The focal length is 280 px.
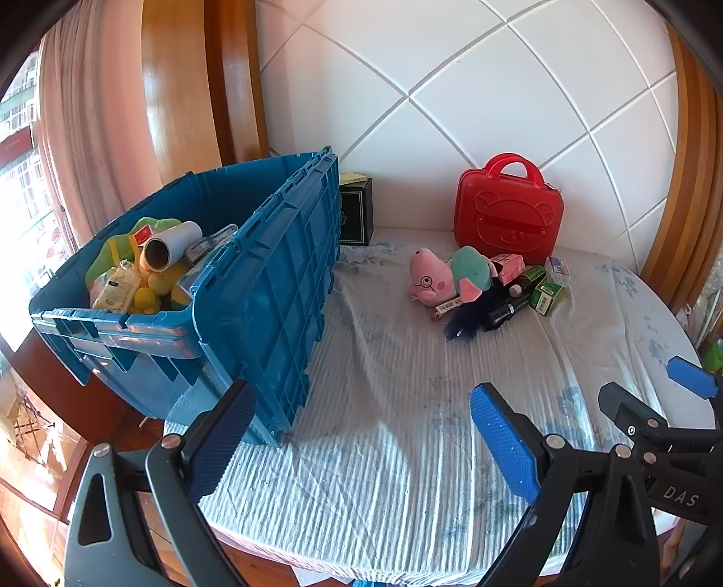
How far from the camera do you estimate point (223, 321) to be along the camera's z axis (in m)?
0.157

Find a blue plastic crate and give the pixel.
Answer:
(271, 290)

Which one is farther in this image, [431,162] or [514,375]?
[431,162]

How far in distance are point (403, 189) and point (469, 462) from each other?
0.719m

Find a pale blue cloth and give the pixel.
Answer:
(384, 429)

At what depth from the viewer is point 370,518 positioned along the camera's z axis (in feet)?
0.808

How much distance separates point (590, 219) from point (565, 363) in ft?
2.179

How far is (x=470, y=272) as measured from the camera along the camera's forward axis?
20.02 inches

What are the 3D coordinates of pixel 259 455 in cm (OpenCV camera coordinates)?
(-13.4, 19.8, 30.6)

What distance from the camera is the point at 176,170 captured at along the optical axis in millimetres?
616

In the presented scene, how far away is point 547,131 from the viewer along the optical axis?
555mm

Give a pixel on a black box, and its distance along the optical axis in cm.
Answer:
[357, 210], 67.3 cm

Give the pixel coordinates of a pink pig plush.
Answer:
(447, 275)

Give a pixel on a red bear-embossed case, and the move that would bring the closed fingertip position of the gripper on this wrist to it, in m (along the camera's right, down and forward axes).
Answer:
(509, 212), offset (0.357, -0.255, 0.446)

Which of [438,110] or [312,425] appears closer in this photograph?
[312,425]

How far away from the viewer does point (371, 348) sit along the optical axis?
44.1 centimetres

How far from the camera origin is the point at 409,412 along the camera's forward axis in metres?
0.354

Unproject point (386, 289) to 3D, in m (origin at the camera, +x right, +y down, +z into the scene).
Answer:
(0.050, -0.029, 0.556)

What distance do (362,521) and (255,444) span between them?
0.170 meters

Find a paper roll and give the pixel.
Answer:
(167,248)

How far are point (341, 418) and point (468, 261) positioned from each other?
37.4 cm

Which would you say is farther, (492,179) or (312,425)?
(492,179)

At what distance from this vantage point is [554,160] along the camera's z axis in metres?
0.604
